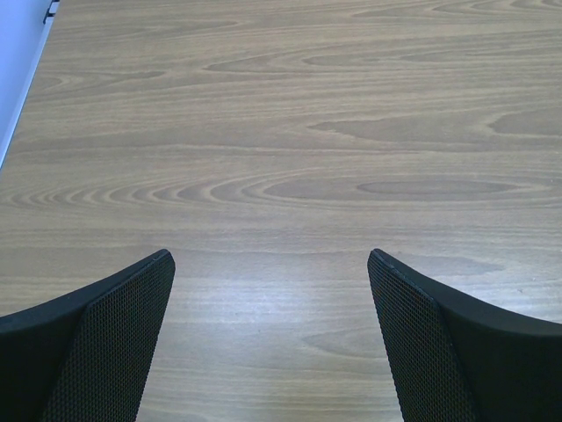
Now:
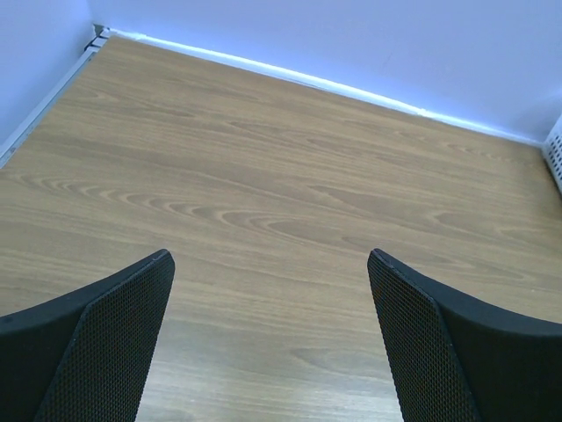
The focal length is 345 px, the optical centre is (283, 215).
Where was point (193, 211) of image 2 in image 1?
[178, 194]
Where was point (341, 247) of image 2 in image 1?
[355, 200]
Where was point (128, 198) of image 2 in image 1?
[111, 196]
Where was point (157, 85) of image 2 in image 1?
[120, 45]
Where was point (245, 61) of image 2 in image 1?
out of view
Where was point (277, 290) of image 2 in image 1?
[281, 270]
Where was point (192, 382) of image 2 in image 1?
[201, 386]
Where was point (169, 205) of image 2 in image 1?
[152, 193]
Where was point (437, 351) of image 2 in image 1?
on the gripper
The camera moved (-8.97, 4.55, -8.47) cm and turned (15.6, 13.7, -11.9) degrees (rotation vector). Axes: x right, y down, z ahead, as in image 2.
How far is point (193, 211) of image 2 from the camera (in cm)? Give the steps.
Match in image 1: (178, 194)
Lens distortion: small
Without the rotation = (178, 194) rotated by (-15.6, -13.7, 11.9) degrees = (74, 258)
Disparity in x = 74 - 193 = -119 px
Pixels from centre = 74 - 283 = -209 px
Depth = (focal length * move right - pixels from centre * move ahead) / disparity = (345 * (-8.97) - (-209) * (-8.47)) / (-119) = (-3094.65 - 1770.23) / (-119) = -4864.88 / (-119) = 40.9 cm
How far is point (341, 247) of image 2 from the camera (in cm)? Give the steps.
Match in image 1: (355, 200)
Lens distortion: small
Without the rotation = (355, 200) rotated by (-15.6, -13.7, 11.9) degrees = (264, 301)
Disparity in x = 264 - 341 = -77 px
Pixels from centre = 264 - 283 = -19 px
Depth = (focal length * move right - pixels from centre * move ahead) / disparity = (345 * (-8.97) - (-19) * (-8.47)) / (-77) = (-3094.65 - 160.93) / (-77) = -3255.58 / (-77) = 42.3 cm
